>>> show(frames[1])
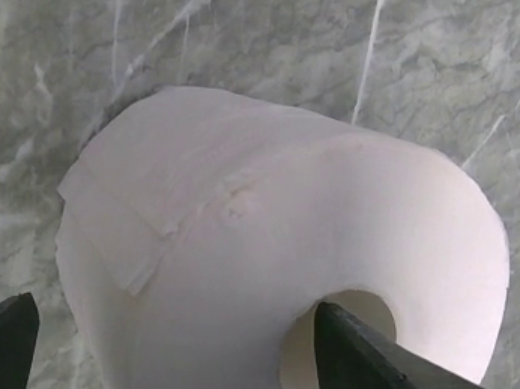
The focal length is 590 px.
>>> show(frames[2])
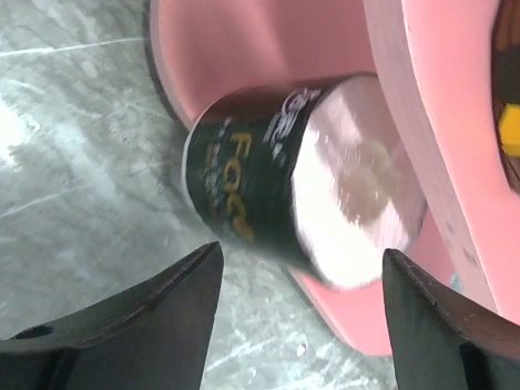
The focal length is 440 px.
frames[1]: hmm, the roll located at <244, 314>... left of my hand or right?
Right
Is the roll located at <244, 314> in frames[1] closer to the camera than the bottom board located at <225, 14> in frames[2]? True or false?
True
